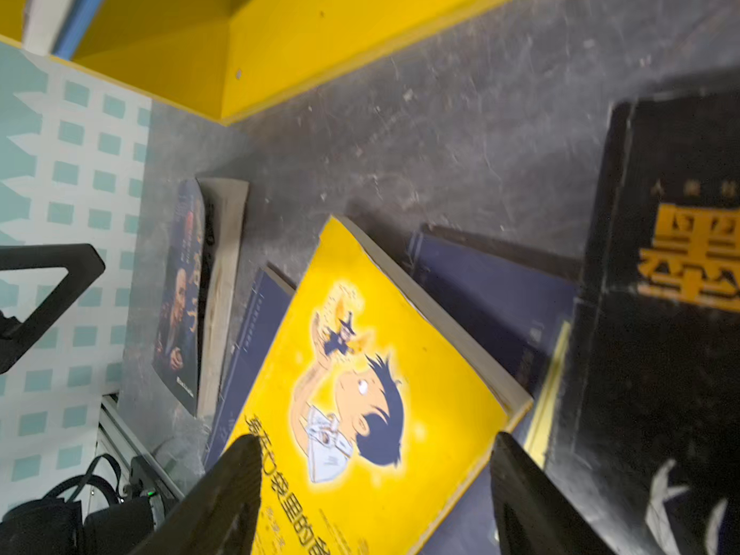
By my estimate, the book at column 382, row 400 is 0.176 meters from the camera.
To line the gripper up with the book at column 382, row 400, it needs to move 0.005 meters to the right.
